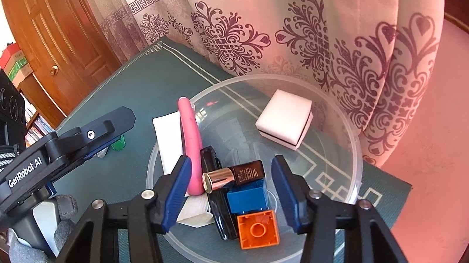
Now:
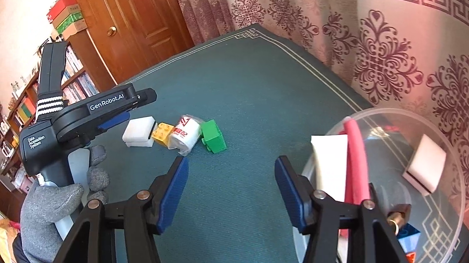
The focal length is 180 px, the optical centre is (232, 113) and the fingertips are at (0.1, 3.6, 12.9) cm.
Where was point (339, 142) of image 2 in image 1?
[174, 119]
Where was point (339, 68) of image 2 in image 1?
[213, 57]
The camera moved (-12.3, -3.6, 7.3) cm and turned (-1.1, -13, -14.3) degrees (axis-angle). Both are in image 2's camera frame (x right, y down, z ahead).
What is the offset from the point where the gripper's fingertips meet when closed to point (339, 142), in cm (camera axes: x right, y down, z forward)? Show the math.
In image 1: (174, 119)
Lens distortion: too large to triangulate
Estimated depth ~ 14.6 cm
Right of the camera ~ 10.1 cm
Down from the camera ~ 2.8 cm
From the fingertips = (right, down, depth) - fingertips = (10.1, 2.8, 14.6) - (0.1, 3.6, 12.9) = (10.0, -0.8, 1.7) cm
If I closed now, would that point be between the fingertips? no
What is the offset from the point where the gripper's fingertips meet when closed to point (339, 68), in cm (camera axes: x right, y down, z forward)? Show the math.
In image 1: (213, 57)
Lens distortion: too large to triangulate
Estimated depth ~ 27.7 cm
Right of the camera ~ 19.2 cm
Down from the camera ~ -8.1 cm
From the fingertips = (right, down, depth) - fingertips = (19.2, -8.1, 27.7) - (0.1, 3.6, 12.9) = (19.1, -11.7, 14.8) cm
If I closed now, would that point be between the fingertips? no
